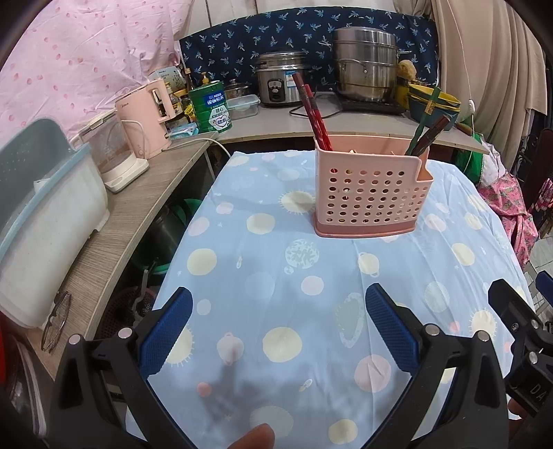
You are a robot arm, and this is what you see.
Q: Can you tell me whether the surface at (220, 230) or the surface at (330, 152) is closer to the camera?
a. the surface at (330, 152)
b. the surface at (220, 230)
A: a
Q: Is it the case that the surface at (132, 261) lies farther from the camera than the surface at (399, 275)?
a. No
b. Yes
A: b
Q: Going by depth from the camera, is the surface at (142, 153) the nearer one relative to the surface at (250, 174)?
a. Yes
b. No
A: b
